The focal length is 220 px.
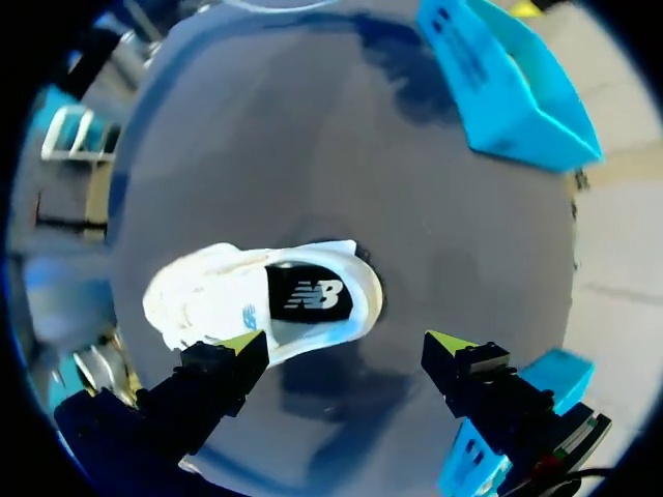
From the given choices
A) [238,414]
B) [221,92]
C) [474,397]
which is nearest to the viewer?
[474,397]

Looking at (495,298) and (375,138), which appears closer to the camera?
(375,138)

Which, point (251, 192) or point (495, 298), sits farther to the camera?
point (495, 298)

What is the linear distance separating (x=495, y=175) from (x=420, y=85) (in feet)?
0.609

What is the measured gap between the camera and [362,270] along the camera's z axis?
0.546 feet

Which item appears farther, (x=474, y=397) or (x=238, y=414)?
(x=238, y=414)

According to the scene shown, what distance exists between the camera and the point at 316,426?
260 millimetres

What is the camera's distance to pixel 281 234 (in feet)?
0.807

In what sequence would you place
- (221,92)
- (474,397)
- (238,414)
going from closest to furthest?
(474,397), (221,92), (238,414)

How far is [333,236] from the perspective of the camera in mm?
251

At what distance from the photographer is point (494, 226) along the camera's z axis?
0.888 ft

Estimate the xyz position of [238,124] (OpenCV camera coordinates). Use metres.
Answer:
(-0.148, -0.178, 0.234)

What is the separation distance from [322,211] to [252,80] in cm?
24.8

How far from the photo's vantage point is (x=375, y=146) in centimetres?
25.1

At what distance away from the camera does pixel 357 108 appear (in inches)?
9.73

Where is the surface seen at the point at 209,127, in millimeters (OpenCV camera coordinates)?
(-197, -183, 229)

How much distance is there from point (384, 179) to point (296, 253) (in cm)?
15.4

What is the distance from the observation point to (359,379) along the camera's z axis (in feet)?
0.858

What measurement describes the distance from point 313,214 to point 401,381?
256 millimetres

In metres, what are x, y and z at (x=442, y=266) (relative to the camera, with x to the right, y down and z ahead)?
(0.125, 0.016, 0.265)

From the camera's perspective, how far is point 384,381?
265 millimetres

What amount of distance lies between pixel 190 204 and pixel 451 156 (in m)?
0.365

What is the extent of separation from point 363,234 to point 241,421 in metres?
0.356
